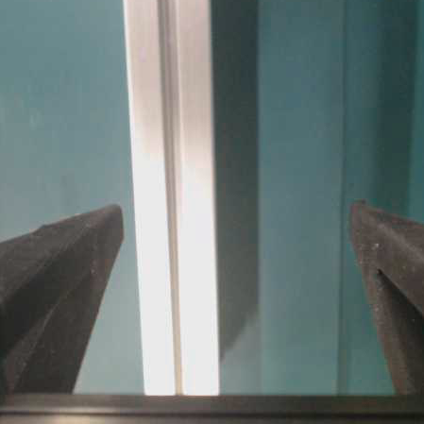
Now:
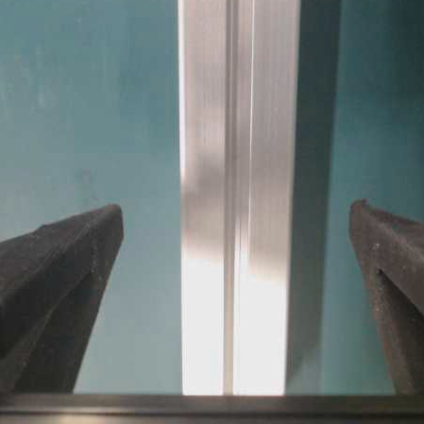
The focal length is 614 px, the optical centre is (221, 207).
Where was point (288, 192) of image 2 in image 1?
[212, 193]
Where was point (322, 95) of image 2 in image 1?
[251, 119]
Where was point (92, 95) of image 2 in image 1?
[71, 119]
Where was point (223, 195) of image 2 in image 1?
[164, 195]
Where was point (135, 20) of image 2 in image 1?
[105, 62]
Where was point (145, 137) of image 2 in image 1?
[113, 151]
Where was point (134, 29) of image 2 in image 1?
[104, 69]
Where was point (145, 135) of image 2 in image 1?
[113, 150]
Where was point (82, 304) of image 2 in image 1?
on the gripper
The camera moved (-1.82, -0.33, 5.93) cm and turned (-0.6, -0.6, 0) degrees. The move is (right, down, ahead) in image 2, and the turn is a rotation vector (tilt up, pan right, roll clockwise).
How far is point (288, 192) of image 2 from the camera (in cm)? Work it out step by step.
Same point in image 1: (212, 193)
Lens distortion: small
Without the rotation = (212, 193) rotated by (0.6, 0.6, 0) degrees = (218, 187)
Parallax in x = 218 − 288 = -70 px
Pixels from centre = 218 − 221 = -3 px
Depth = (focal length × move right − pixels from centre × move ahead) / parallax = (614 × (-1.82) − (-3) × 5.93) / (-70) = (-1117.48 − (-17.79)) / (-70) = -1099.69 / (-70) = 15.7 cm
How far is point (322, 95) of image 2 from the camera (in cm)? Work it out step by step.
Same point in image 1: (251, 119)
Lens distortion: small
Without the rotation = (251, 119) rotated by (0.6, 0.6, 0) degrees = (258, 112)
Parallax in x = 258 − 322 = -64 px
Pixels from centre = 258 − 221 = 37 px
Depth = (focal length × move right − pixels from centre × move ahead) / parallax = (614 × (-1.82) − 37 × 5.93) / (-64) = (-1117.48 − 219.41) / (-64) = -1336.89 / (-64) = 20.9 cm
